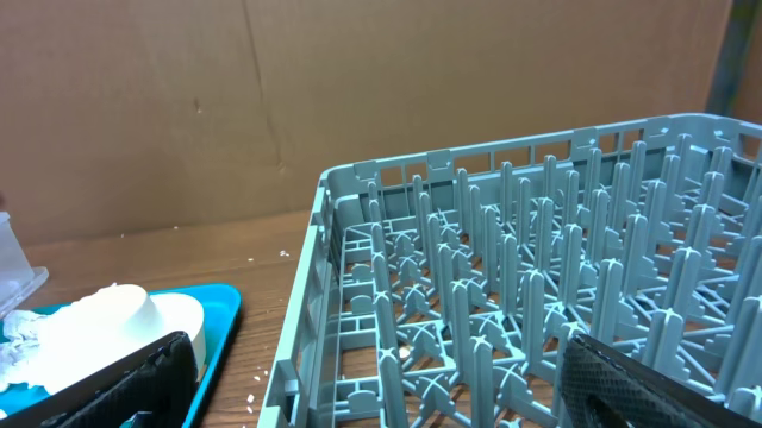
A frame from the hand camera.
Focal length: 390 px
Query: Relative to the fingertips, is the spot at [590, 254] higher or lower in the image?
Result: Higher.
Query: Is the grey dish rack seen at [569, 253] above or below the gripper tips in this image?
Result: Above.
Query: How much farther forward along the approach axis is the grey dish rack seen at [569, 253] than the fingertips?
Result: 202 millimetres.
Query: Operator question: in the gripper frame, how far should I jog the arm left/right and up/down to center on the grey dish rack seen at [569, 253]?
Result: Right by 156 millimetres, down by 90 millimetres.
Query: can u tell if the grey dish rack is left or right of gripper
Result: Right.
